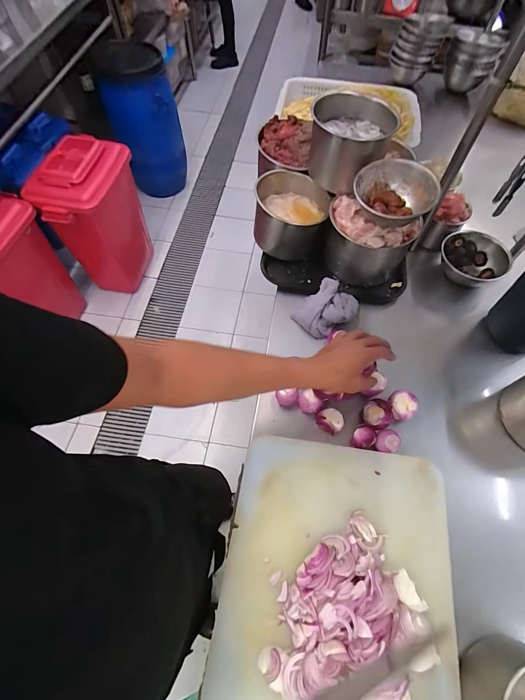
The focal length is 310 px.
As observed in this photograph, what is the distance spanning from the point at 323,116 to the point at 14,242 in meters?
1.246

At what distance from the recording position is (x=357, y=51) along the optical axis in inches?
78.52

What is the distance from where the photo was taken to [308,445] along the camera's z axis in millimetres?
539

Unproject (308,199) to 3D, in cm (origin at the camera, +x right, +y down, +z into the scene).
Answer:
(11.4, -34.9, 79.0)

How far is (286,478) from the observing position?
510mm

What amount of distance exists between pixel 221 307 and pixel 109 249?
1.992 ft

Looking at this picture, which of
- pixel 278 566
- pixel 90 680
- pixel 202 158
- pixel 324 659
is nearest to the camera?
pixel 90 680

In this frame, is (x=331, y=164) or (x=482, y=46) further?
(x=482, y=46)

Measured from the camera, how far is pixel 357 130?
71.5 centimetres

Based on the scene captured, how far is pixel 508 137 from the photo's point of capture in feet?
4.092

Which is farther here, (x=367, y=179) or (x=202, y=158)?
(x=202, y=158)

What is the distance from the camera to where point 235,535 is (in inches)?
18.40

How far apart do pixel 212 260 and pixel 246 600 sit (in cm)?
184.5

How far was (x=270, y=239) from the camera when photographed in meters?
0.780

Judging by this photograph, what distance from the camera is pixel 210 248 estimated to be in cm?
205.3

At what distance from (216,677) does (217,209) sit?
227.5 cm

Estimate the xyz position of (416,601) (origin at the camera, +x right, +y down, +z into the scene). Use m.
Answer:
(0.222, 0.365, 0.398)

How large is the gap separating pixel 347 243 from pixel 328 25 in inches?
65.24

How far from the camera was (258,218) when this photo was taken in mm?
746

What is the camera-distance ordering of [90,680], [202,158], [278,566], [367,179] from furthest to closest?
[202,158], [367,179], [278,566], [90,680]

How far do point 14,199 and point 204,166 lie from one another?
56.92 inches

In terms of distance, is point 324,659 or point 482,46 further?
point 482,46

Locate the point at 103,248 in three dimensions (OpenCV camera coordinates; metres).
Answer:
(-0.720, -0.442, 1.533)
